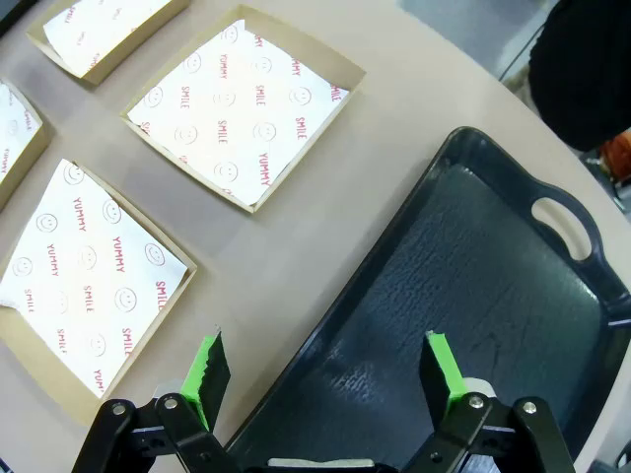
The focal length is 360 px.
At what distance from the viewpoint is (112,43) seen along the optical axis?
0.263 m

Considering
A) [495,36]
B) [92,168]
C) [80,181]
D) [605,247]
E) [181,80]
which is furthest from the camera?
[495,36]

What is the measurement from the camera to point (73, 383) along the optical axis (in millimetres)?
213

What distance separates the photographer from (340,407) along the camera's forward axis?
236 millimetres

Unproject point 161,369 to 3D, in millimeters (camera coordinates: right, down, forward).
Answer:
(-111, 88, 229)

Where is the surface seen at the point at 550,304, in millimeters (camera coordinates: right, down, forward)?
(212, 53, 273)

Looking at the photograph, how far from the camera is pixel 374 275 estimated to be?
0.827ft

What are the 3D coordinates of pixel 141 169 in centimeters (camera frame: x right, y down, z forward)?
(-13.6, -5.9, 25.0)

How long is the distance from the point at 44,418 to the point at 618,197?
1.499m

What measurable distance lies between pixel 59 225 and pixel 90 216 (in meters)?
0.026

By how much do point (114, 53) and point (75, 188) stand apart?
5.06 inches

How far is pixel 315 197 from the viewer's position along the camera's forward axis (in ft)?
0.866

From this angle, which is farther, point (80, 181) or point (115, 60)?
point (115, 60)

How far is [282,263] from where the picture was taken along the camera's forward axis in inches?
9.96

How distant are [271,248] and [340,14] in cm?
24.0

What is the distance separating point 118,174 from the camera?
246 mm

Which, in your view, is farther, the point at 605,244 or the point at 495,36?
the point at 495,36

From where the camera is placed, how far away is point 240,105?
0.879 feet

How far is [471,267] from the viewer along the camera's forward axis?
0.874 ft

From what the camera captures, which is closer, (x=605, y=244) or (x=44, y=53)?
(x=44, y=53)

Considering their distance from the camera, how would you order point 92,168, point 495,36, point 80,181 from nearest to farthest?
point 80,181 → point 92,168 → point 495,36

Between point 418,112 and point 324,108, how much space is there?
3.28 inches

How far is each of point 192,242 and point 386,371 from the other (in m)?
0.168
